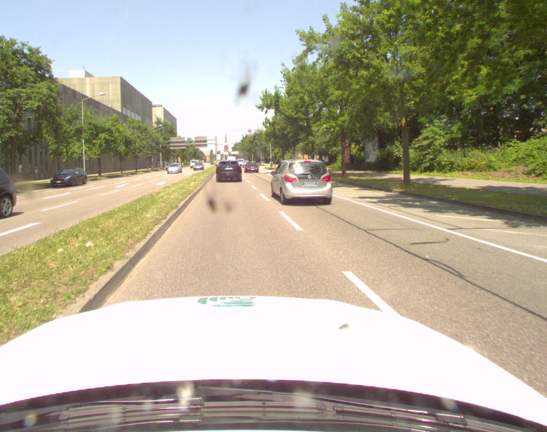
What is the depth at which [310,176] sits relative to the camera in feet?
39.4

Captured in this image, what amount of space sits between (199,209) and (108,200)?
221 inches

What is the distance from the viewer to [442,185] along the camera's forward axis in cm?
1857

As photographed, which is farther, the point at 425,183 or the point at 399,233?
the point at 425,183

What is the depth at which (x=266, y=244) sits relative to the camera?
6.83 metres

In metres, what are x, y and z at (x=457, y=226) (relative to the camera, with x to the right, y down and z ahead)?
(3.99, 0.16, 8.83)

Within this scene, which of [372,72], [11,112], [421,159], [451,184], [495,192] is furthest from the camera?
[421,159]

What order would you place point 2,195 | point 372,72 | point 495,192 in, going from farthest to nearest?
point 372,72
point 495,192
point 2,195

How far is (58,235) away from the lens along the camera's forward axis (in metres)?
6.21

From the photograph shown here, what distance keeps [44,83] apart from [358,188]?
22499mm

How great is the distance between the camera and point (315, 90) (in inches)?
1068

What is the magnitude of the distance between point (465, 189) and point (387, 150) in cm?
1711

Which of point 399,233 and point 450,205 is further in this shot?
point 450,205

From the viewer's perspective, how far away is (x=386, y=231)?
319 inches

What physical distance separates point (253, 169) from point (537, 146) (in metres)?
28.7

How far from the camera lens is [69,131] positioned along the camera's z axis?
112 feet

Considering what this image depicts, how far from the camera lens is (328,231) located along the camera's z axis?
809cm

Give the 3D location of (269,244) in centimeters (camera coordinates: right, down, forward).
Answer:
(-12, 50, 682)

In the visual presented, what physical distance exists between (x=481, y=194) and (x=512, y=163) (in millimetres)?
8936

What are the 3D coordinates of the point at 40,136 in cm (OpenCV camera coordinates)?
(-2013, -657, 2818)

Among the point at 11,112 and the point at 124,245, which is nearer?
the point at 124,245

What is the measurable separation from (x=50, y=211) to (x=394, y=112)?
1486cm

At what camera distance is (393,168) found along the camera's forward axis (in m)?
33.7
